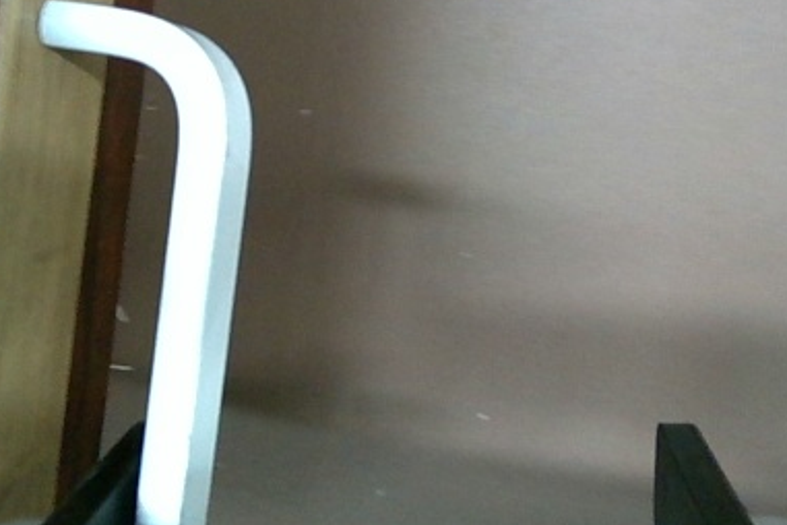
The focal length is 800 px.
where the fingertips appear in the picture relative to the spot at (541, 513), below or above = above
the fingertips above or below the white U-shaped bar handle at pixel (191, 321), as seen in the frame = below
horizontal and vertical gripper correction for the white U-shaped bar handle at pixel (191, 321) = 3.2 centimetres to the left and 4.0 centimetres up
